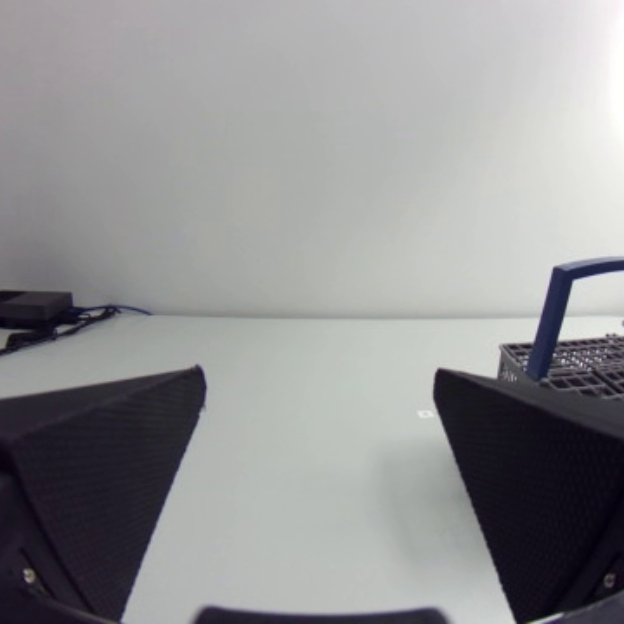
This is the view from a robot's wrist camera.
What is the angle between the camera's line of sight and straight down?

73°

